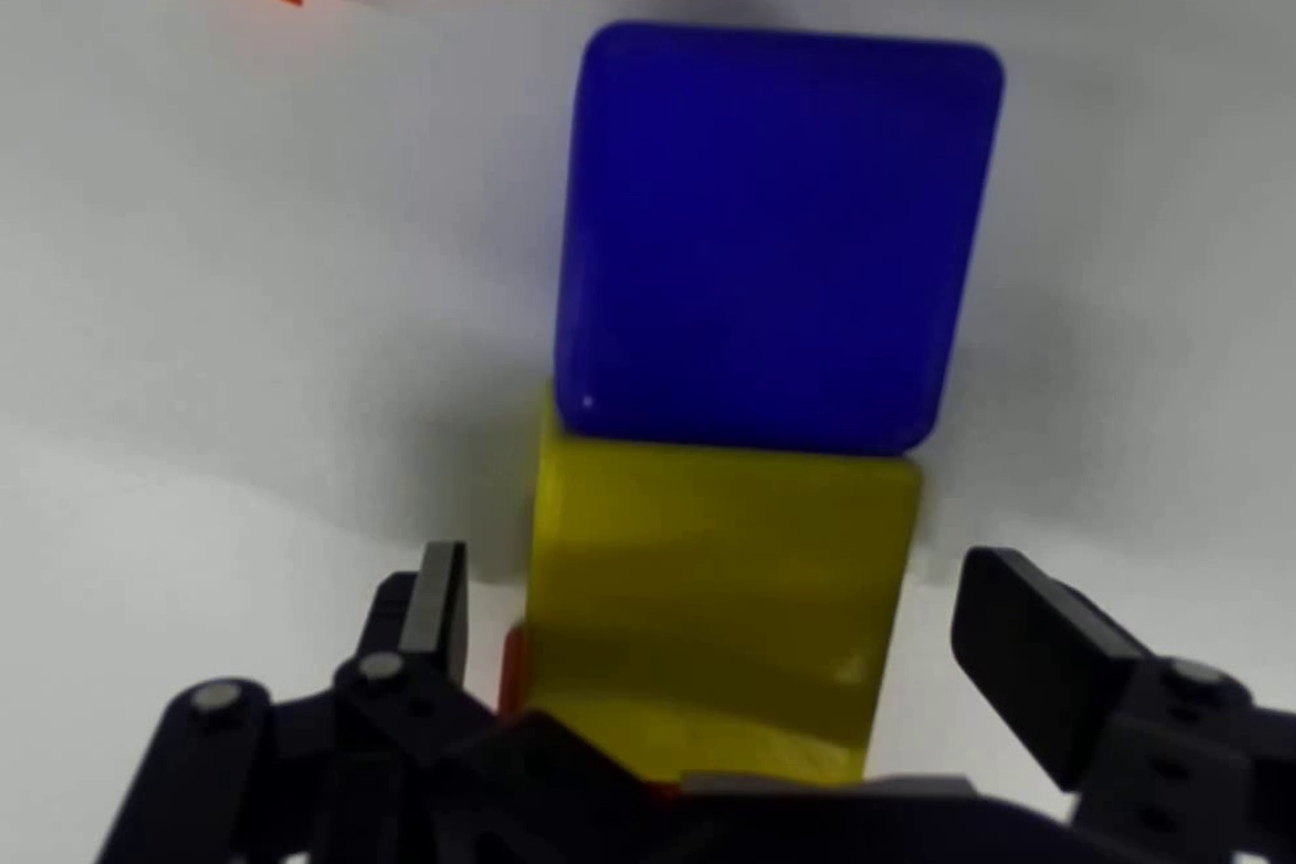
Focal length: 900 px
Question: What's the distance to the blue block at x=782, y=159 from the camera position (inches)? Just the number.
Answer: 4.1

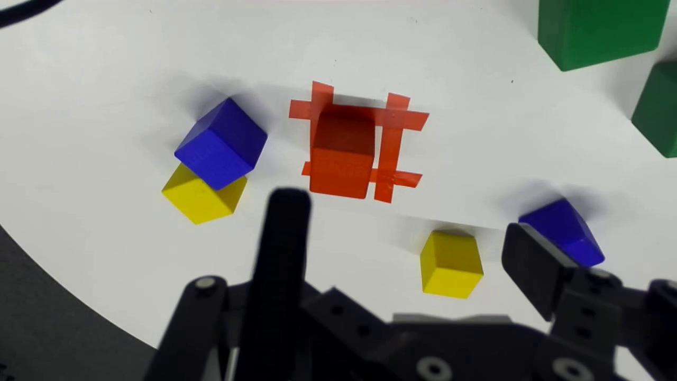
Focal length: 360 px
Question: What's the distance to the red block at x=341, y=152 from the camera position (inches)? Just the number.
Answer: 10.9

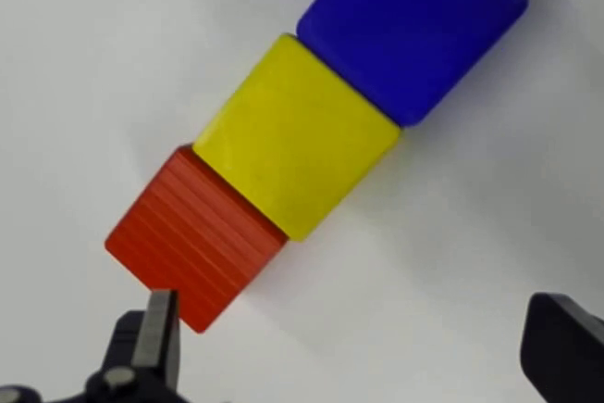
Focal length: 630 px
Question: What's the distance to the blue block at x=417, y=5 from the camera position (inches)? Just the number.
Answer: 7.3

